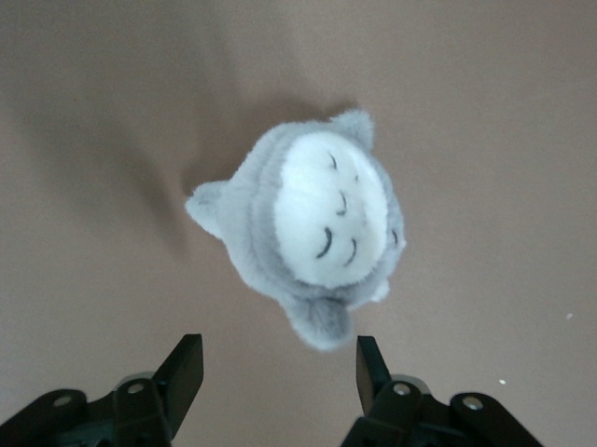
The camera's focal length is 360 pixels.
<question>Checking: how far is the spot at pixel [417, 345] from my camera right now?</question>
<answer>250 mm.</answer>
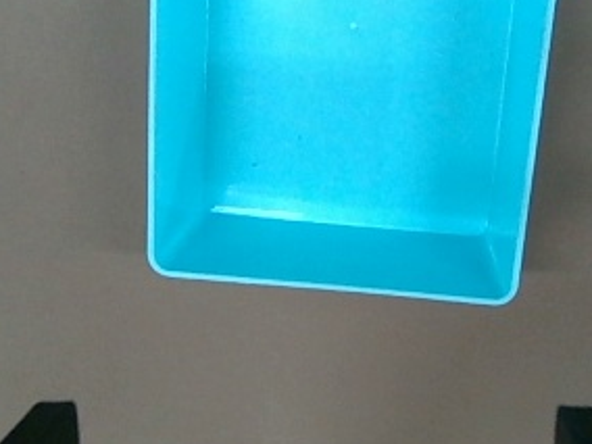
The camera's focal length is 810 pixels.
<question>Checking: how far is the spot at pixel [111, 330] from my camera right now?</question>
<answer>680 mm.</answer>
